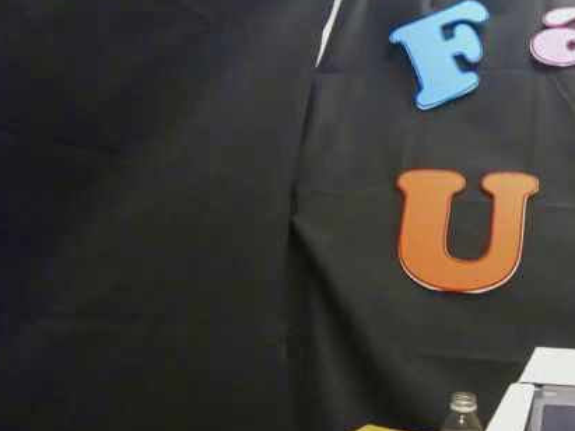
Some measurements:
Q1. How far back from the lens is point (364, 344) (inches)? Return JSON.
A1. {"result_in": 34.9}

Q2. How far does point (349, 395) sit from point (364, 344) (inches)? Return JSON.
A2. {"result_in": 5.5}

Q3. Okay, point (181, 386) versus point (399, 182): which one's closer to the camera? Return JSON.
A3. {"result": "point (181, 386)"}

Q4. What's the camera depth reading for point (522, 409) (inches)? Return JSON.
A4. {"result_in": 11.9}

Q5. Along the viewing direction, how far away is point (182, 357) (inches)? Return JSON.
A5. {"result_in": 32.6}

